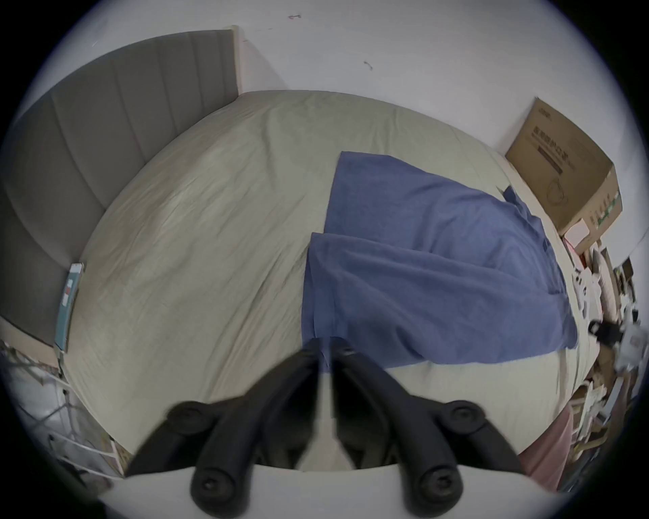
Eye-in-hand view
(1) Tell me the distance from the viewpoint to pixel (391, 389). [meters]
Solution: approximately 0.059 metres
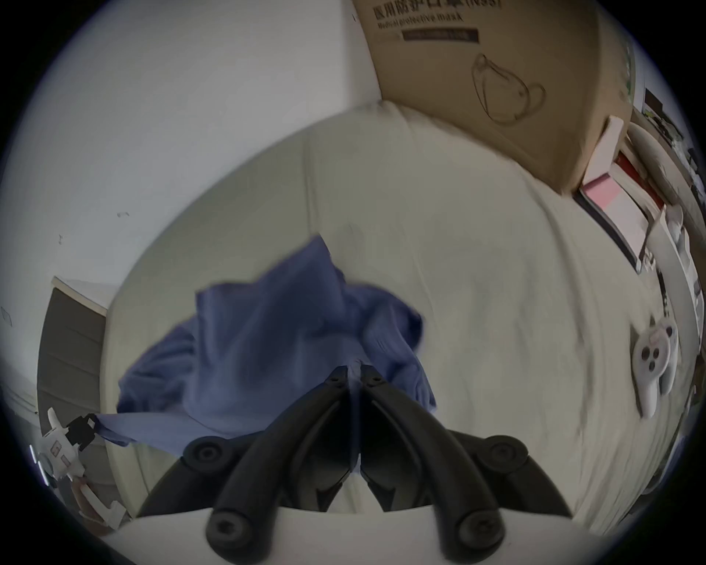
(2) Tell me the distance from the viewpoint to pixel (300, 135). [meters]
Solution: approximately 0.453 metres
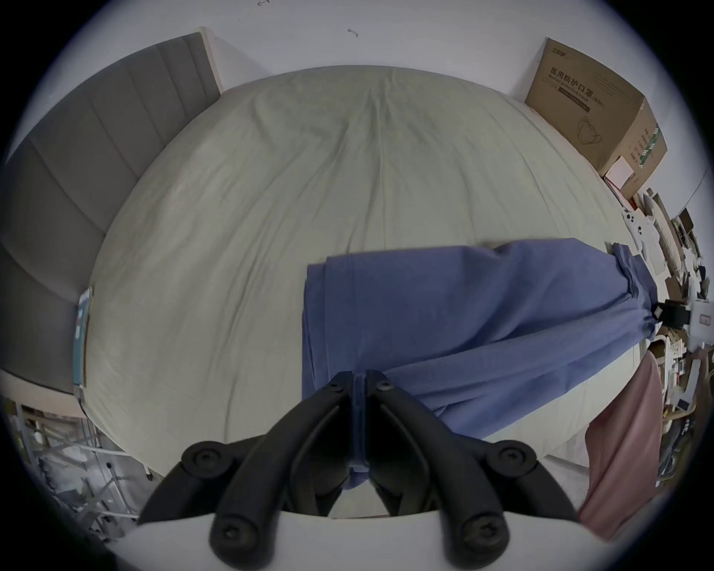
(3) Tell me the distance from the viewpoint to pixel (403, 112). [meters]
Solution: approximately 0.294 metres
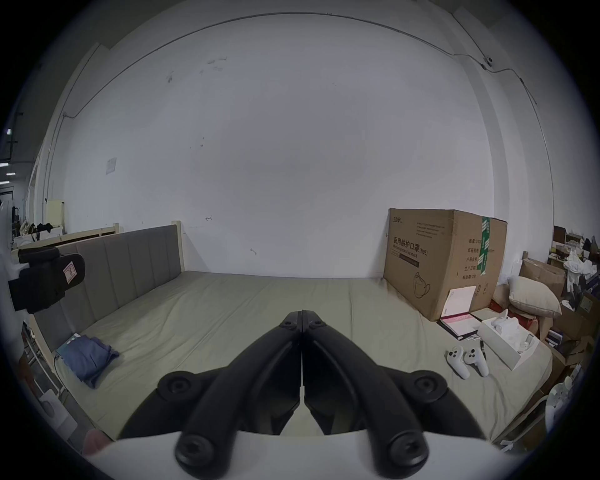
(4) Tell me the distance from the viewpoint to pixel (187, 135). [meters]
Solution: approximately 1.038 metres
